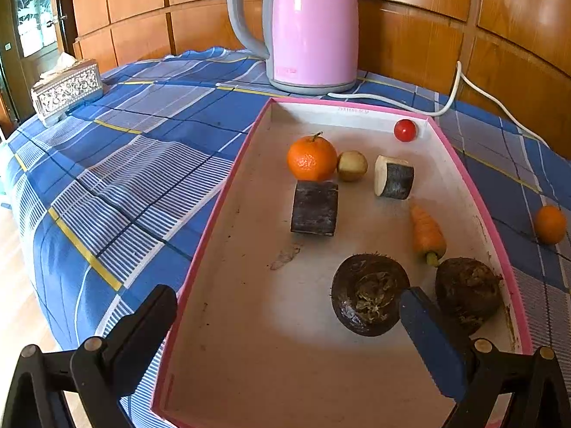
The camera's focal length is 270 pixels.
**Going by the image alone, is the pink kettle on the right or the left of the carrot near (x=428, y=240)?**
Left

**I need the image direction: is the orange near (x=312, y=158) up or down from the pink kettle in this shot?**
Down

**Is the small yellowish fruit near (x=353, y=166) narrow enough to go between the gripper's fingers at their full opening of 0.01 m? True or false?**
False

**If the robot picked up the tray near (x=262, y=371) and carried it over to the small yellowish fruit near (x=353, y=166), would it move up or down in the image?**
Up

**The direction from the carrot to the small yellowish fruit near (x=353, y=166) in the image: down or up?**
Up

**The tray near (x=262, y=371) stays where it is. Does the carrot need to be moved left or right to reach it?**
Left

